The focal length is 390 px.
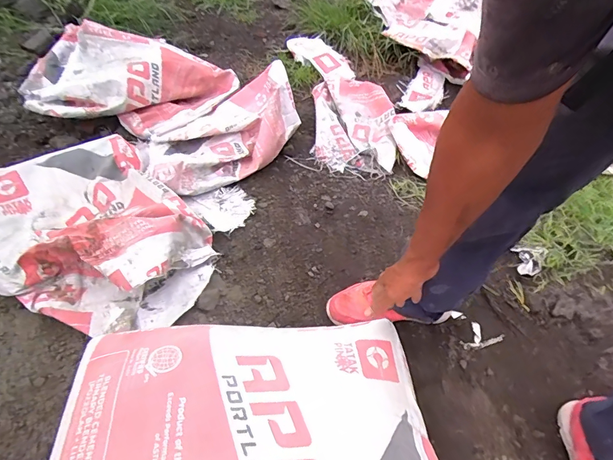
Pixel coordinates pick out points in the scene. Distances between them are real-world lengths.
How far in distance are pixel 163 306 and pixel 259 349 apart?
10.34 inches

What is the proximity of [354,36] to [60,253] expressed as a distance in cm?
120.5

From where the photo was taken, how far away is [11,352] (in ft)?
2.291

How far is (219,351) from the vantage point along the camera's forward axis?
0.608 metres

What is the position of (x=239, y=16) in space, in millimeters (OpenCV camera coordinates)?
(-261, -832, 1499)

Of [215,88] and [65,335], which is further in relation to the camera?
[215,88]

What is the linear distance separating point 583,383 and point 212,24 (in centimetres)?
156.0

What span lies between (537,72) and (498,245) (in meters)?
0.342

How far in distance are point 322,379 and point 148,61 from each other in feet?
3.080

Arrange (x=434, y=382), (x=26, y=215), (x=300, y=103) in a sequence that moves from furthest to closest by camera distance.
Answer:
(x=300, y=103)
(x=26, y=215)
(x=434, y=382)

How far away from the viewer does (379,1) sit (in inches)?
60.04

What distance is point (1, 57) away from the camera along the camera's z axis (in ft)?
3.846

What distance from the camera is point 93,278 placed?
78.4cm

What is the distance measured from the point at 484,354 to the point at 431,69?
1.056m

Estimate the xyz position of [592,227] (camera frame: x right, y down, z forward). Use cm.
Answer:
(74.3, -0.7, 100.2)

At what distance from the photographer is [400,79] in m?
1.392

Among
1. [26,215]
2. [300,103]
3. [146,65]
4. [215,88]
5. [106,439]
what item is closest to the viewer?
[106,439]

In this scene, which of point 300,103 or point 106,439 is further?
point 300,103

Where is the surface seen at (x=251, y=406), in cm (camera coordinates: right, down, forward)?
(-7.8, 25.0, 54.5)

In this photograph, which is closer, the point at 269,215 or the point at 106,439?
the point at 106,439

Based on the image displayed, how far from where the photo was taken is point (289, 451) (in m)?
0.507

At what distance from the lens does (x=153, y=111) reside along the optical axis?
1079 millimetres

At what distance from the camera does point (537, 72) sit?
0.281 meters
